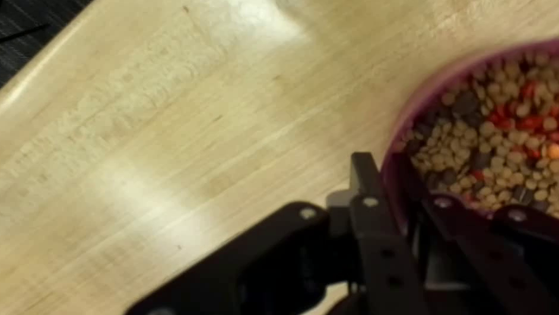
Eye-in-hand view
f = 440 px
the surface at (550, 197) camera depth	195 mm
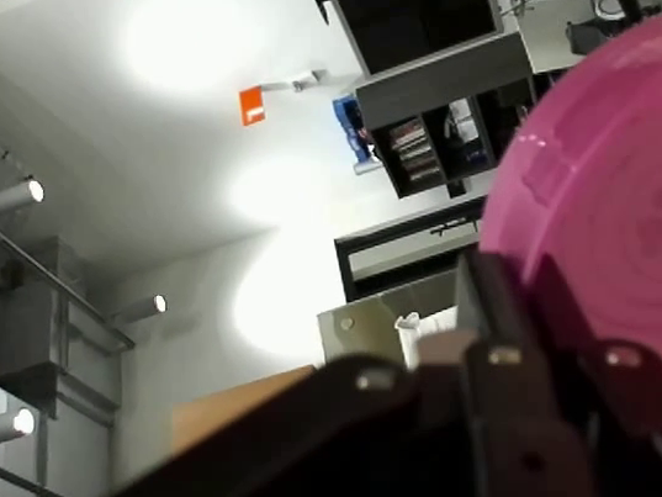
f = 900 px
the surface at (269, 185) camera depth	5575 mm
